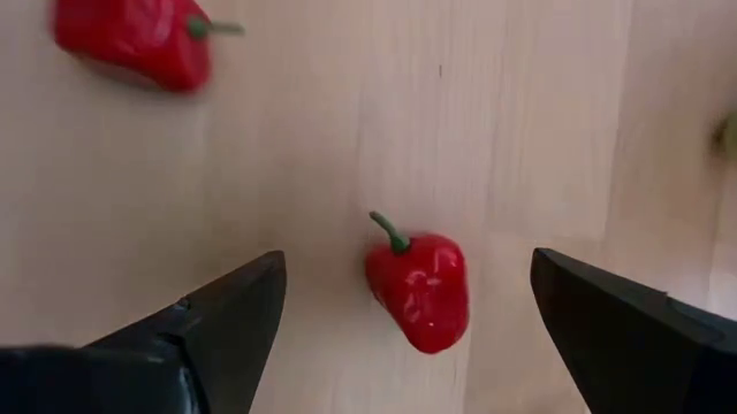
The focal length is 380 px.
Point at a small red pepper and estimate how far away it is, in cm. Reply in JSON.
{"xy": [420, 286], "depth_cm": 10.3}
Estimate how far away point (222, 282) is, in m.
0.08
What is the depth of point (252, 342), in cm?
8.5
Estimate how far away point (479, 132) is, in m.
0.13
